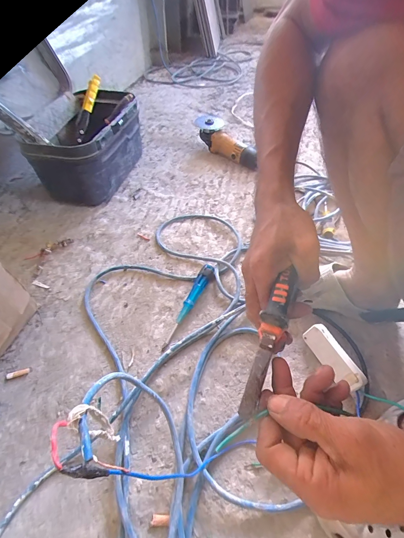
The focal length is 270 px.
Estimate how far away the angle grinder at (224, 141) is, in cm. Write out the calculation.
Edge pixels: (196, 118), (255, 170)
Physical size across the line of sight ~ 25.4 cm
Size in pixels = sqrt((255 - 196)**2 + (170 - 118)**2) = 79 px
Distance = focal length * physical size / size in pixels = 270 * 25.4 / 79 = 86.8 cm
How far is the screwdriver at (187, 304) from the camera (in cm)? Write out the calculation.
Edge pixels: (212, 265), (161, 350)
Physical size across the line of sight ~ 19.6 cm
Size in pixels = sqrt((212 - 161)**2 + (350 - 265)**2) = 99 px
Distance = focal length * physical size / size in pixels = 270 * 19.6 / 99 = 53.5 cm
